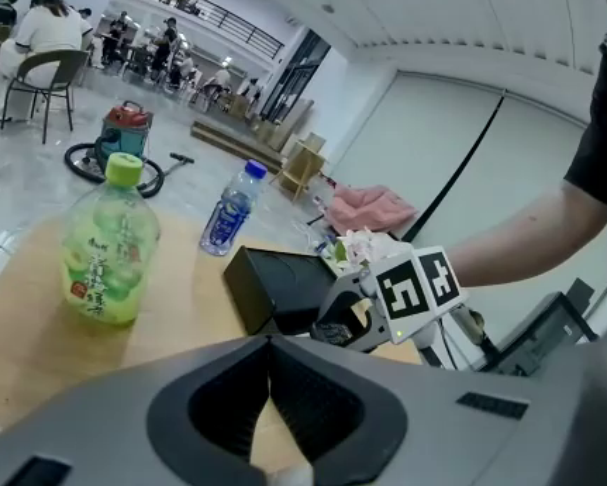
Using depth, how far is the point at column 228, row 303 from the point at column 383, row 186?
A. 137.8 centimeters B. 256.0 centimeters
B. 256.0 centimeters
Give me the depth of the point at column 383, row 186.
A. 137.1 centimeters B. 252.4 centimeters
B. 252.4 centimeters
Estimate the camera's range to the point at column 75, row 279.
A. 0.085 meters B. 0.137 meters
B. 0.137 meters
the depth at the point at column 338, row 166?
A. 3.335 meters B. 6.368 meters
A. 3.335 meters
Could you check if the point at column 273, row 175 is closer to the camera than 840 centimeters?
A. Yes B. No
A. Yes
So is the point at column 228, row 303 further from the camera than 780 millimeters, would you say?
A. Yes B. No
B. No
